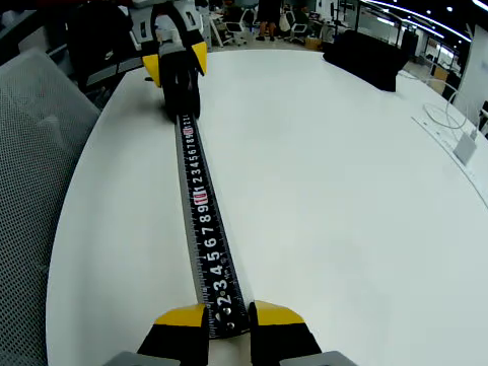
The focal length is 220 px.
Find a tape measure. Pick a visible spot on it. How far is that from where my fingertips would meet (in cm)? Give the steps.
Where the fingertips would meet: at (230, 302), depth ≈ 12.5 cm
Tape measure: at (213, 271), depth ≈ 13.2 cm
Forward = object depth - fingertip depth = 13.2 - 12.5 = 0.7 cm
Right of the fingertips ≈ -1.0 cm
Down from the fingertips ≈ -1.9 cm
Total distance = √(forward² + right² + down²) = √(0.7² + (-1.0)² + (-1.9)²) = 2.3 cm
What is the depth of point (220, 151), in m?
0.218
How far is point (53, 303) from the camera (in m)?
0.123
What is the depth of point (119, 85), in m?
0.415
